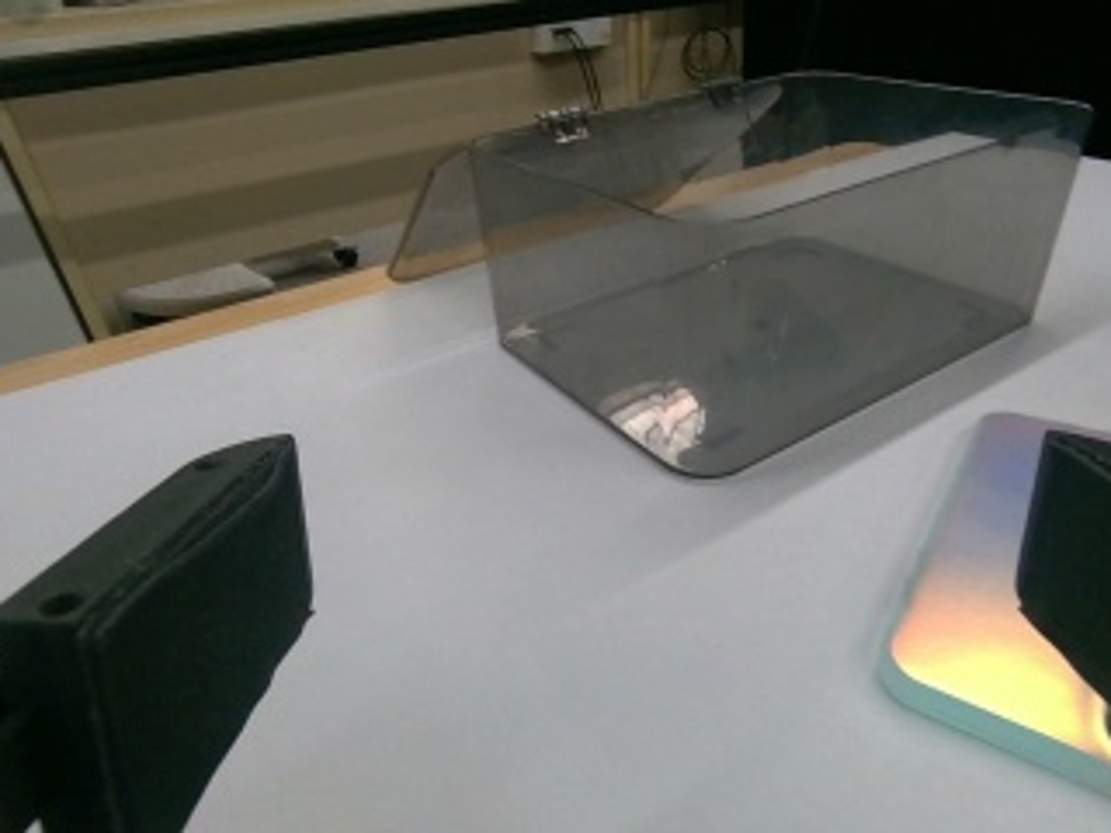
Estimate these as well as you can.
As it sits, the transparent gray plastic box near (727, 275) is ten centimetres tall.
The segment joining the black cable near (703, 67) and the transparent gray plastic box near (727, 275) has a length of one hundred seventy centimetres.
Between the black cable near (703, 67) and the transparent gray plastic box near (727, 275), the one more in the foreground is the transparent gray plastic box.
